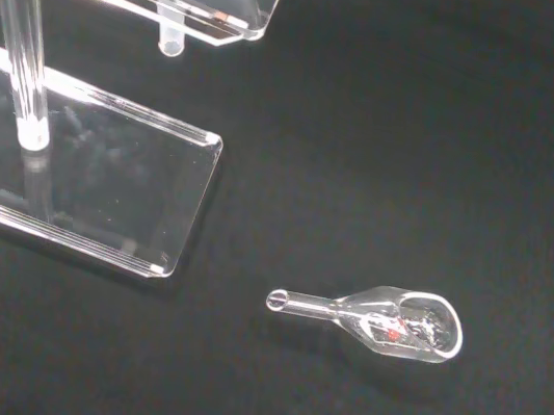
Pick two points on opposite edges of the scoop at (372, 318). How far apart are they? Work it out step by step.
Physical span ≈ 10.9 cm
Edge pixels: (265, 301), (462, 333)
Apparent span = √((462 − 265)² + (333 − 301)²) = 200 px
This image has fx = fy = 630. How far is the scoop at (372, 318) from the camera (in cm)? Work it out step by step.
Distance = focal length × physical span ÷ apparent span = 630 × 10.9 ÷ 200 = 34.3 cm
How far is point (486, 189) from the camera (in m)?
0.416
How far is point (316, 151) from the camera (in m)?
0.402
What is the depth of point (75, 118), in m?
0.375
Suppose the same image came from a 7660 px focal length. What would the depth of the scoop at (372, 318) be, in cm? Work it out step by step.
Distance = focal length × physical span ÷ apparent span = 7660 × 10.9 ÷ 200 = 417.5 cm
